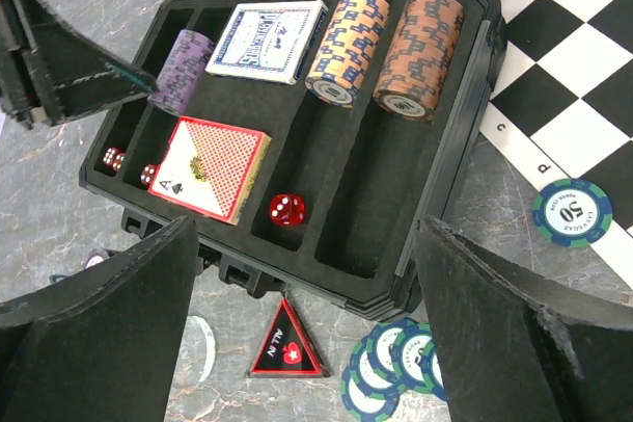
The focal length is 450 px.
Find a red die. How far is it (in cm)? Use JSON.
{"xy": [285, 206], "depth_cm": 29.2}
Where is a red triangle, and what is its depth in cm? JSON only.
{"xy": [285, 359], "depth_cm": 31.9}
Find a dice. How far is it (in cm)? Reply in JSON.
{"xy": [148, 173], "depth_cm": 37.3}
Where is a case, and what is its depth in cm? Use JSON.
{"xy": [372, 164], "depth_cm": 28.9}
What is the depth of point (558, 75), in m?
0.281
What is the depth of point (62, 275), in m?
0.502
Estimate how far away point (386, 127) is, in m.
0.293
